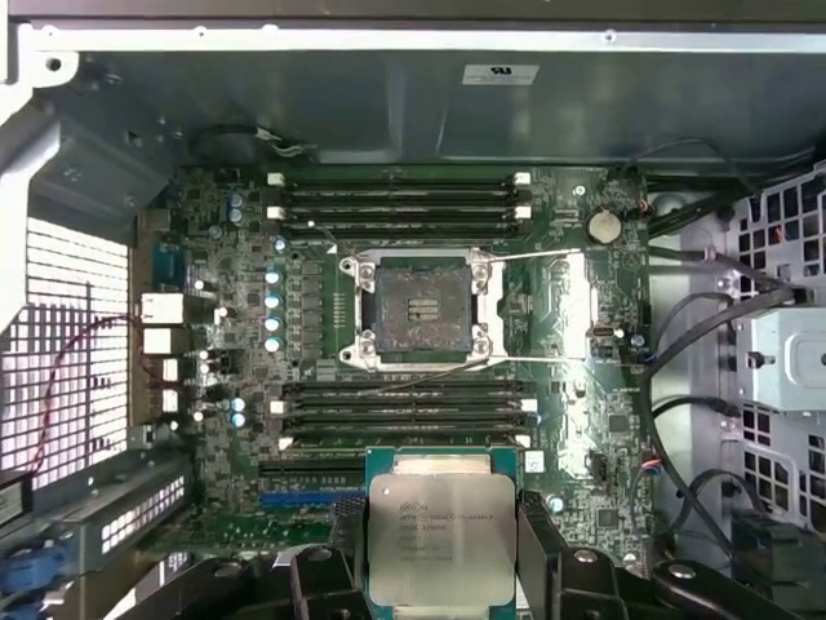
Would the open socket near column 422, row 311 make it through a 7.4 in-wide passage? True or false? true
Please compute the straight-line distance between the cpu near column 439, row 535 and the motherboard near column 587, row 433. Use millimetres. around 198 mm
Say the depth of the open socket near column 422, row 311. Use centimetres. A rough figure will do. around 32 cm
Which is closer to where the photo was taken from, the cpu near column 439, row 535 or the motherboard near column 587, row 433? the cpu
